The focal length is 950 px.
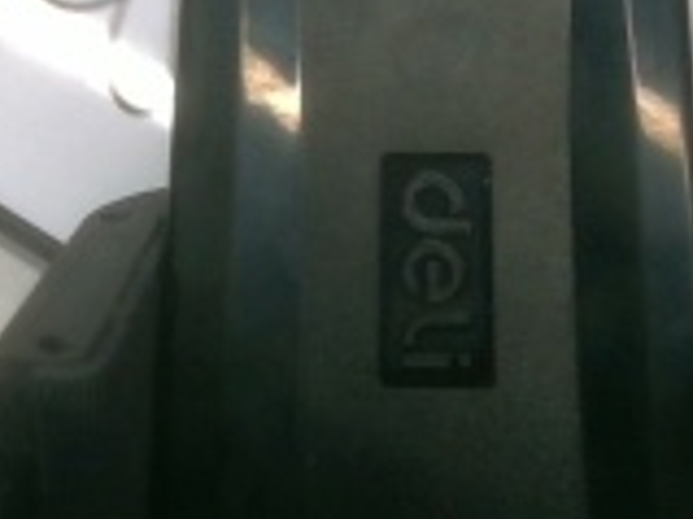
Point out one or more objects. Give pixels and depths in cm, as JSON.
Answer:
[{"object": "black eraser", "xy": [424, 211], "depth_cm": 7.8}]

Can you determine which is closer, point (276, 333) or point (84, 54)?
point (276, 333)

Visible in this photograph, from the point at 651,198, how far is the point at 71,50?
124mm

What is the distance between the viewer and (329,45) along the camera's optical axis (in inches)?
3.16

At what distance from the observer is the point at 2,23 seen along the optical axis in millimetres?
173

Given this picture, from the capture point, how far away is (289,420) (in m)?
0.08

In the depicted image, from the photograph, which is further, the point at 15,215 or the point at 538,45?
the point at 15,215

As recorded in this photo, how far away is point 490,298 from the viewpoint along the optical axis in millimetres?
77

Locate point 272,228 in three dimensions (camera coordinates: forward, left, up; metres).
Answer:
(0.078, 0.006, 0.003)

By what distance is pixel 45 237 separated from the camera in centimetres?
15.8

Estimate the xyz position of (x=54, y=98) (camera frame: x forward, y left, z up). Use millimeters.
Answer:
(168, 52, 29)

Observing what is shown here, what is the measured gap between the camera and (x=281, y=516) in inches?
3.00

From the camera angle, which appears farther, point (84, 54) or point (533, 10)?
point (84, 54)

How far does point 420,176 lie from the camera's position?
78mm

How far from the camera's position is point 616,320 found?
7.7 centimetres

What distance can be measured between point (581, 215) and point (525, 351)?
0.039ft
